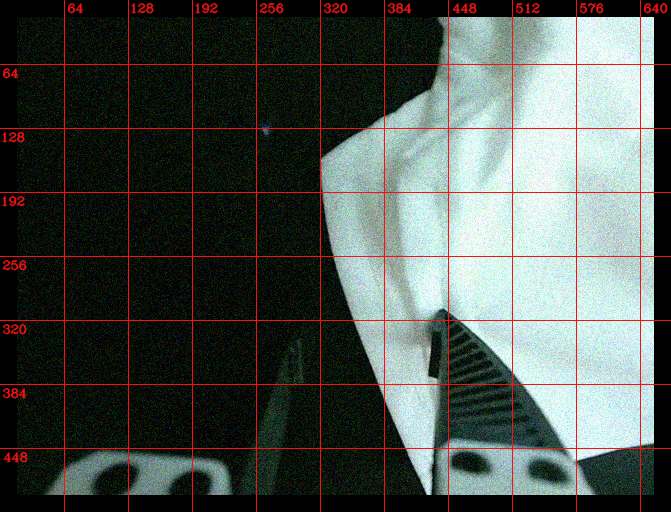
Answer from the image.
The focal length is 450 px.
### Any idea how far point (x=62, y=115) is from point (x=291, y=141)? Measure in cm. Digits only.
5.7

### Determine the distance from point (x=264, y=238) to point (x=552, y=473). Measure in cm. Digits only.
8.4

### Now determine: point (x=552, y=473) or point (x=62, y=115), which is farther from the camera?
point (x=62, y=115)

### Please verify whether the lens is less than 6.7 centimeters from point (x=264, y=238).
no

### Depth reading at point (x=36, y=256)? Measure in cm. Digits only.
12.8

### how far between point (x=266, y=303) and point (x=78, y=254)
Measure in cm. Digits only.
5.4

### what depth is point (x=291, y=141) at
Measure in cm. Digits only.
11.4

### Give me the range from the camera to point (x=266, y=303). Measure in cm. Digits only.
13.1

